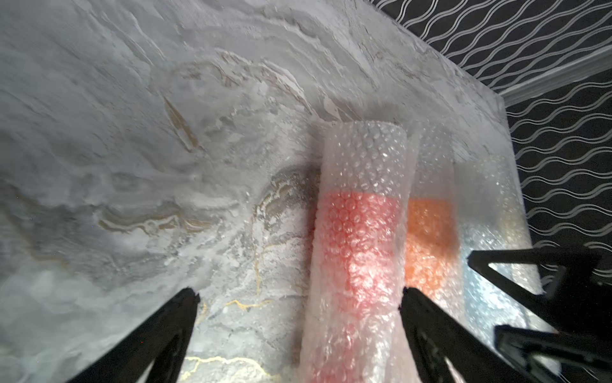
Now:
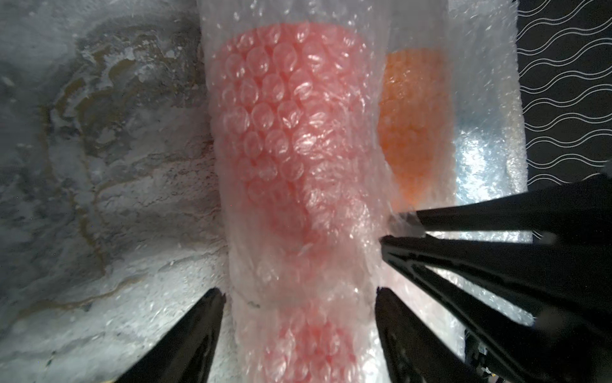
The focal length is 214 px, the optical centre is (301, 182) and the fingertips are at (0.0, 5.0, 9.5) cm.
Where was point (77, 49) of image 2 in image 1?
[271, 180]
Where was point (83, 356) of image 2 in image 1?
[241, 338]
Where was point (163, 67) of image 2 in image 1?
[299, 188]
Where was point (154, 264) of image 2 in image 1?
[278, 294]
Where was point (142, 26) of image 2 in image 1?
[294, 169]
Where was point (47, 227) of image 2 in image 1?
[244, 261]
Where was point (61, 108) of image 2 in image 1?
[260, 206]
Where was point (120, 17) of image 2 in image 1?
[288, 166]
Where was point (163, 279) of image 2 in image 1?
[280, 305]
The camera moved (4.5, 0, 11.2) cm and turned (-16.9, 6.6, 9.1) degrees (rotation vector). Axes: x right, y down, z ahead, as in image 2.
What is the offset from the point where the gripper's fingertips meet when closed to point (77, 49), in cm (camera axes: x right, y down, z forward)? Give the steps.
Match in image 1: (271, 180)
Lens distortion: small
With the camera's turn undone = (271, 180) rotated by (16.9, -6.6, -9.1) degrees = (238, 121)
Disparity in x = 238 − 77 = 161 px
Pixels from centre = 238 − 301 = -63 px
Depth = (focal length × move right − pixels from centre × move ahead) ÷ disparity = (214 × 4.5 − (-63) × 11.2) ÷ 161 = (963 − (-705.6)) ÷ 161 = 1668.6 ÷ 161 = 10.4 cm
Right of the camera ≈ -10.9 cm
Down from the camera ≈ -6.0 cm
From the fingertips = (right, down, depth) − fingertips = (-10.9, -6.0, 10.4) − (0.0, 5.0, 9.5) = (-10.9, -11.0, 0.9) cm
Would closing now pinch that exact spot? no
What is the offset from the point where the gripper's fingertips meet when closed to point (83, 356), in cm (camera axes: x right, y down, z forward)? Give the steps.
Match in image 1: (241, 338)
Lens distortion: small
With the camera's turn undone = (241, 338) rotated by (16.9, -6.6, -9.1) degrees = (243, 268)
Disparity in x = 243 − 83 = 160 px
Pixels from centre = 243 − 301 = -58 px
Depth = (focal length × move right − pixels from centre × move ahead) ÷ disparity = (214 × 4.5 − (-58) × 11.2) ÷ 160 = (963 − (-649.6)) ÷ 160 = 1612.6 ÷ 160 = 10.1 cm
Right of the camera ≈ -10.3 cm
Down from the camera ≈ 7.7 cm
From the fingertips = (right, down, depth) − fingertips = (-10.3, 7.7, 10.1) − (0.0, 5.0, 9.5) = (-10.3, 2.7, 0.6) cm
Would closing now pinch that exact spot? no
